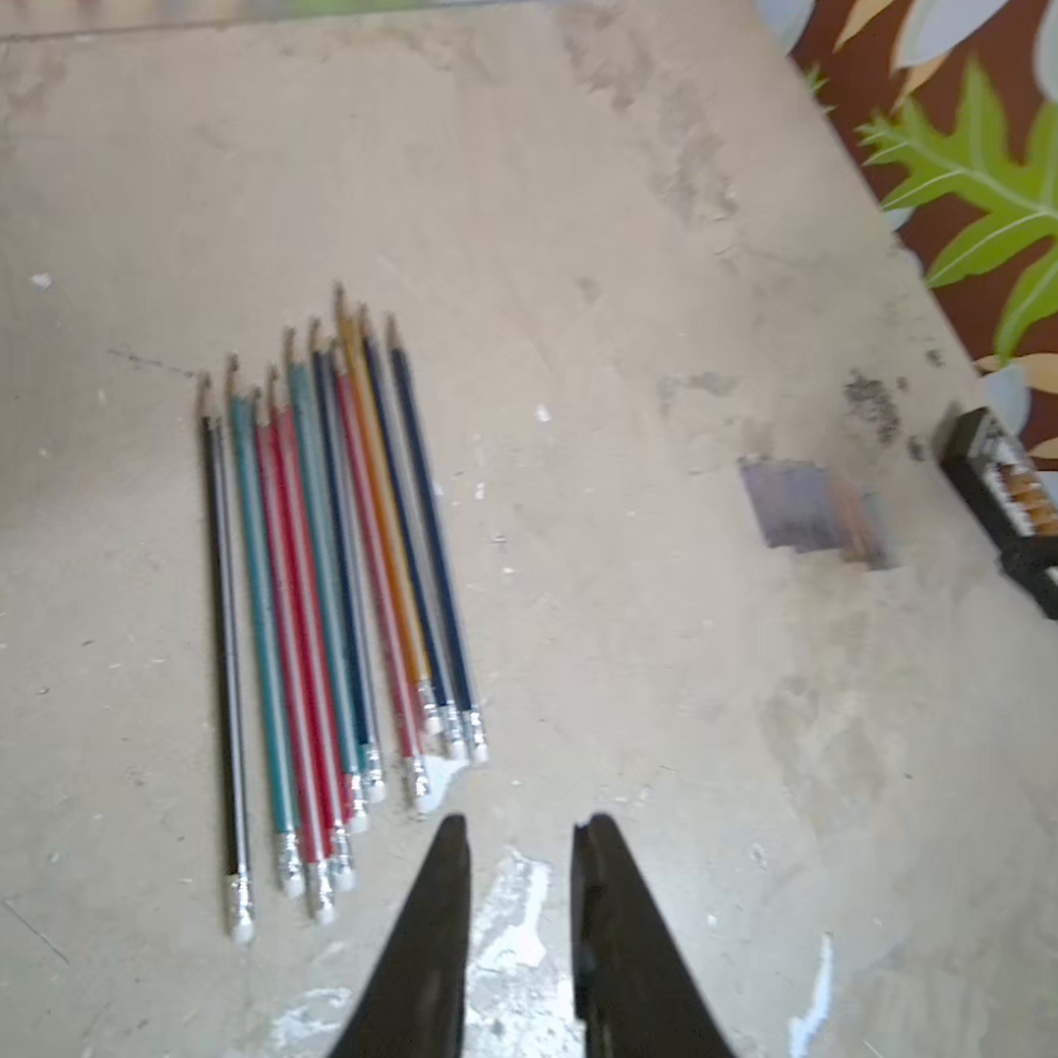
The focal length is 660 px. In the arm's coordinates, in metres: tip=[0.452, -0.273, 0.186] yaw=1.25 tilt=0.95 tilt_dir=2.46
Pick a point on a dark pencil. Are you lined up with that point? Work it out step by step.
Dark pencil: pixel (402, 364)
Where the gripper would land if it went straight down: (315, 811)
Offset right in the image ≈ 0.017 m
Offset up in the image ≈ 0.173 m
Image right, in the arm's axes = (cos(yaw), sin(yaw)) = (cos(1.25), sin(1.25)) = (0.315, 0.949)
Image up, in the arm's axes = (-sin(yaw), cos(yaw)) = (-0.949, 0.315)
Move = offset right × image right + offset up × image up = 0.017 × (0.315, 0.949) + 0.173 × (-0.949, 0.315) = (-0.159, 0.071) m
Target = tip + move = (0.452, -0.273) + (-0.159, 0.071) = (0.293, -0.202) m
Length of the move = √((-0.159)² + 0.071²) = 0.174 m
Lined up (within 0.02 m)? 0.174 ≥ 0.02, so no
